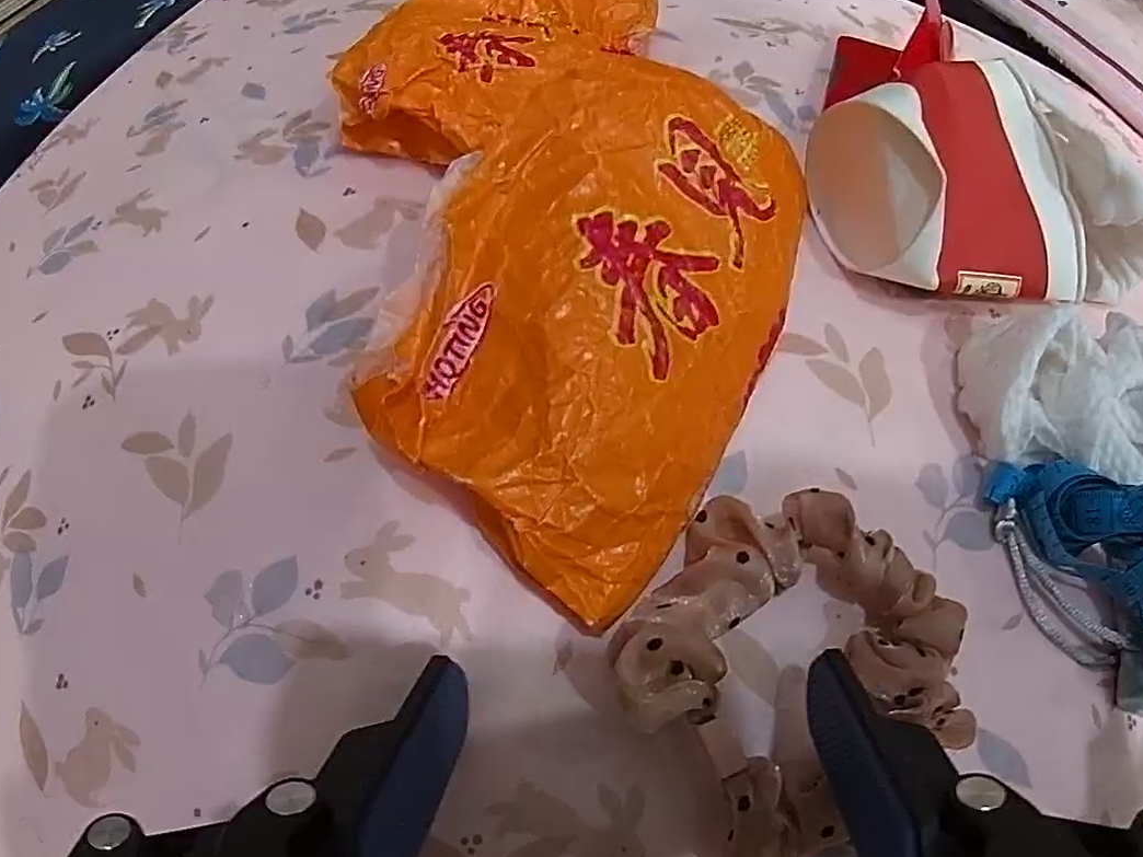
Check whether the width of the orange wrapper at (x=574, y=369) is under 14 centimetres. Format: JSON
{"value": true}
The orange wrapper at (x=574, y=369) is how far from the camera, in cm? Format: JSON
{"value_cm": 11.9}
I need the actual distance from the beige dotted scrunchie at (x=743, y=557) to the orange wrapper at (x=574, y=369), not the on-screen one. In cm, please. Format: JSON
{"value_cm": 4.9}
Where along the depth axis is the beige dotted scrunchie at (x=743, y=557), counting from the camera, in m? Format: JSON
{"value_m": 0.130}
